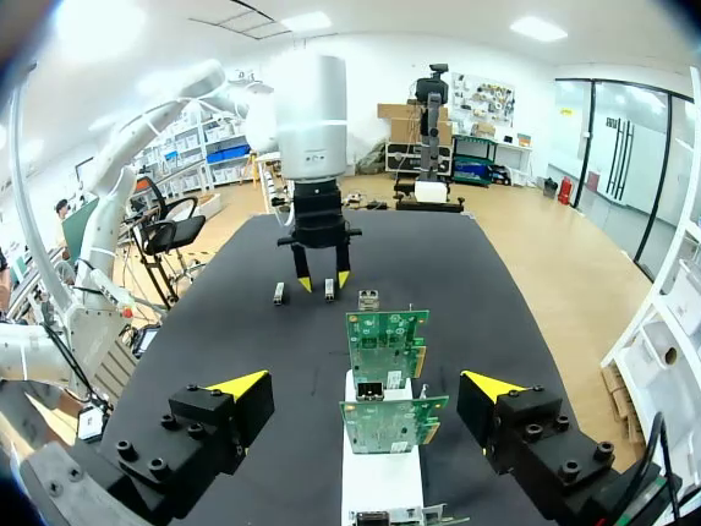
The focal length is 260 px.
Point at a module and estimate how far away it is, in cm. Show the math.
Position in the image: (387, 351)
Edge pixels: (350, 349), (425, 349)
Apparent size = 425 - 350 = 75 px
Real size ≈ 6.6 cm
Distance = focal length * real size / apparent size = 260 * 6.6 / 75 = 22.9 cm
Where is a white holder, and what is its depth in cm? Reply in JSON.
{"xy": [379, 482], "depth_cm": 20.2}
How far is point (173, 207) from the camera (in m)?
1.53
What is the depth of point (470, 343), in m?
0.35
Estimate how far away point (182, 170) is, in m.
2.23
